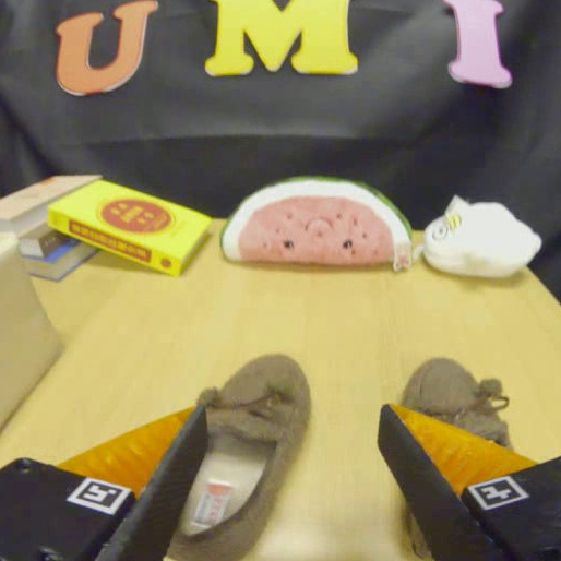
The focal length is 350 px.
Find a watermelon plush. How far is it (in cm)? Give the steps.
Position in the image: (314, 221)
Edge pixels: (230, 216), (408, 225)
Apparent span = √((408 − 230)² + (225 − 216)²) = 178 px
Actual span ≈ 27.9 cm
Distance = focal length × actual span / apparent span = 350 × 27.9 / 178 = 54.9 cm
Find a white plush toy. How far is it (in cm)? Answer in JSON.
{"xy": [479, 242], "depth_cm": 48.7}
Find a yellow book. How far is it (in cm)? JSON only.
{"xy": [144, 228], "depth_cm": 54.4}
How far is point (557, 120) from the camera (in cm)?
66.6
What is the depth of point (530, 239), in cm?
47.4
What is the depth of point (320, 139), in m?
0.773
